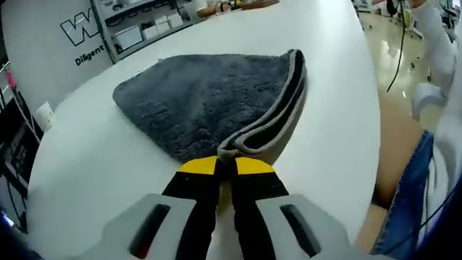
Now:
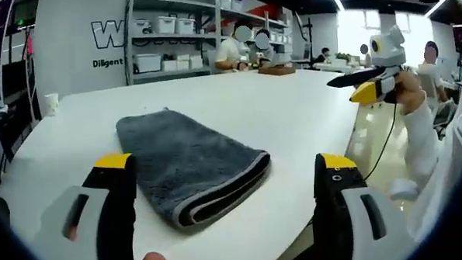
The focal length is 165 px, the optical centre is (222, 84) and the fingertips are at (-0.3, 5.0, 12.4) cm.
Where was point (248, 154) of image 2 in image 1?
[277, 63]
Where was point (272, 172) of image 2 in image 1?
[309, 80]
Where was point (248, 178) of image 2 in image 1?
[293, 88]
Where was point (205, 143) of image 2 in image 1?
[222, 67]
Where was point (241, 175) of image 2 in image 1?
[287, 85]
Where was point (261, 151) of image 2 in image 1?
[289, 52]
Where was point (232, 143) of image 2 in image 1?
[254, 59]
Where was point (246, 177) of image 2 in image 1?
[291, 86]
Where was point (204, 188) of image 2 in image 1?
[253, 113]
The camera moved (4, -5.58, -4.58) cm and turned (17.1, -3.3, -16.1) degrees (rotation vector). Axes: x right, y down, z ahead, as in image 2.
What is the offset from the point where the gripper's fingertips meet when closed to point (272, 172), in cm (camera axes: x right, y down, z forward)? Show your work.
Match in image 1: (309, 80)
Lens distortion: large, but it has little effect on this depth
With the camera's turn undone = (309, 80) rotated by (-17.1, 3.3, 16.1) degrees = (318, 159)
Parallax in x = 318 - 272 = 46 px
Pixels from centre = 318 - 222 = 96 px
Depth = (focal length * move right - pixels from centre * move ahead) / parallax = (165 * 4 - 96 * (-4.58)) / 46 = (660 - (-439.68)) / 46 = 1099.68 / 46 = 23.9 cm
Right of the camera: about 8.5 cm
Down from the camera: about 14.9 cm
Offset = (right, down, depth) - fingertips = (8.5, 14.9, 23.9) - (-0.3, 5.0, 12.4) = (8.8, 9.9, 11.5) cm
Between the fingers? no
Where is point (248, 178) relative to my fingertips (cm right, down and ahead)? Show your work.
Match in image 1: (293, 88)
Lens distortion: large, but it has little effect on this depth
With the camera's turn undone = (293, 88) rotated by (-17.1, 3.3, 16.1) degrees = (299, 163)
Parallax in x = 299 - 248 = 51 px
Pixels from centre = 299 - 222 = 77 px
Depth = (focal length * move right - pixels from centre * move ahead) / parallax = (165 * 4 - 77 * (-4.58)) / 51 = (660 - (-352.66)) / 51 = 1012.66 / 51 = 19.9 cm
Right of the camera: about 3.5 cm
Down from the camera: about 13.2 cm
Offset = (right, down, depth) - fingertips = (3.5, 13.2, 19.9) - (-0.3, 5.0, 12.4) = (3.8, 8.2, 7.5) cm
Between the fingers? no
